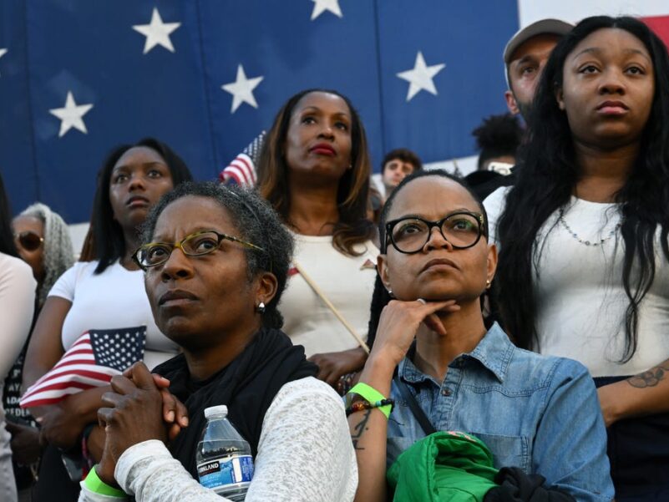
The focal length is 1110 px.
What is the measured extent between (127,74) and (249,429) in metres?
6.51

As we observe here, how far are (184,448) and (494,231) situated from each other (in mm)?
1497

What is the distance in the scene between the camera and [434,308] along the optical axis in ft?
10.1

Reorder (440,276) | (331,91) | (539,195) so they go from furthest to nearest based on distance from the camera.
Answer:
(331,91) > (539,195) > (440,276)

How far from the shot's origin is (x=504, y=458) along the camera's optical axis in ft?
9.25

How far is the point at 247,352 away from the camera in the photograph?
9.48 feet

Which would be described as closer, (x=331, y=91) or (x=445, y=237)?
(x=445, y=237)

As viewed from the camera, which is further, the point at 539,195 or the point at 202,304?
the point at 539,195

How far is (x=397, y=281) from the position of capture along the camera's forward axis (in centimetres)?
318

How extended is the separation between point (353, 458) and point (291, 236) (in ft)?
3.29

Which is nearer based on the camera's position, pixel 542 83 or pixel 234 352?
pixel 234 352

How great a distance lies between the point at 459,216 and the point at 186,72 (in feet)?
19.5

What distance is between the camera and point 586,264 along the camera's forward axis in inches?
135

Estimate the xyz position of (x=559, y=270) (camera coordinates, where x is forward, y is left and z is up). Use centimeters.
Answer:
(347, -70, -6)

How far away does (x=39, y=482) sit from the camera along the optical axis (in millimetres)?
3827

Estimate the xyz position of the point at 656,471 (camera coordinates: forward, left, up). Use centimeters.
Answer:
(313, -91, -62)

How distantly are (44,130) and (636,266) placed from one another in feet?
21.0

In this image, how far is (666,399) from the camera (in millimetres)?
3200

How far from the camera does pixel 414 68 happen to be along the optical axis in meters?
8.30

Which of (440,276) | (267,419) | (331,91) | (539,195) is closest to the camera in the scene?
(267,419)

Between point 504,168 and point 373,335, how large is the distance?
1.86 m

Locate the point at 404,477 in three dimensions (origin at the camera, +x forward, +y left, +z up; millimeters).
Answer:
(2613, -165, -533)

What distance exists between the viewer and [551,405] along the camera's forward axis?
9.27ft
